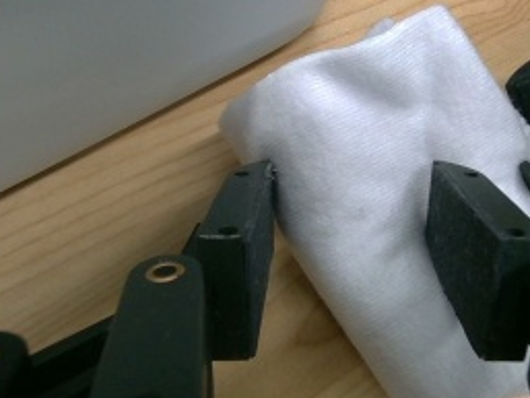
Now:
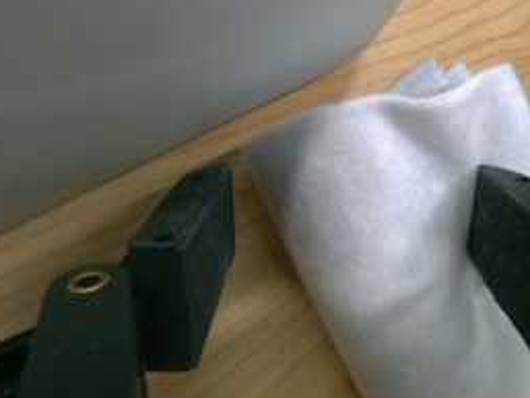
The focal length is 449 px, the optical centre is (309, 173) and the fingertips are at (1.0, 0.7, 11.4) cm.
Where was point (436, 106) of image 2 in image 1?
[364, 48]
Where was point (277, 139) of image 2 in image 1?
[235, 106]
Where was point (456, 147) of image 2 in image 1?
[398, 89]
